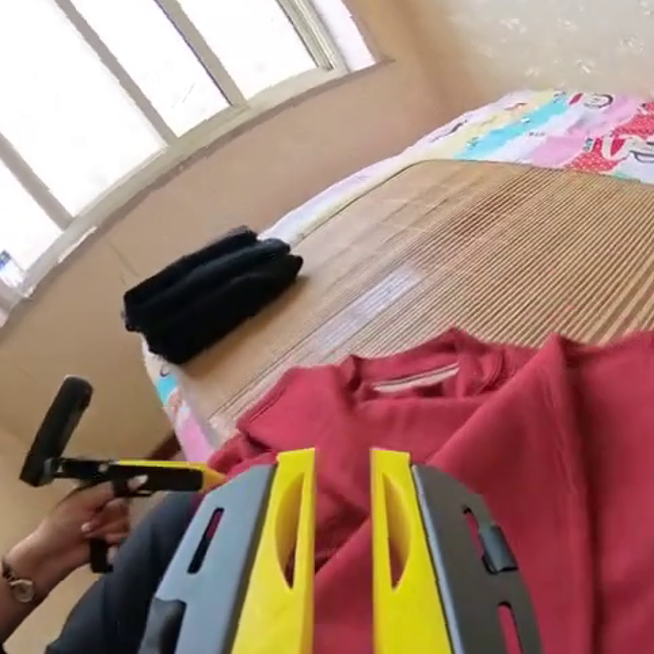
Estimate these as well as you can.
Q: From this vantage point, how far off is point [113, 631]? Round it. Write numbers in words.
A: Eleven inches
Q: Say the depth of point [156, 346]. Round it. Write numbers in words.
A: Twenty-three inches
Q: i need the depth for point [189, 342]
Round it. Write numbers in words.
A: Twenty-four inches
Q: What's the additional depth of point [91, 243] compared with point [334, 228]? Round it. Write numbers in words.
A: Fifteen inches
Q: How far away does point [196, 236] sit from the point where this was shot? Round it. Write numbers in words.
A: Fifty inches
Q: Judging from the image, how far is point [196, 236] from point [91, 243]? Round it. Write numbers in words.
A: Thirteen inches
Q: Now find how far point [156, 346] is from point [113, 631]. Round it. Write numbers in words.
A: Sixteen inches
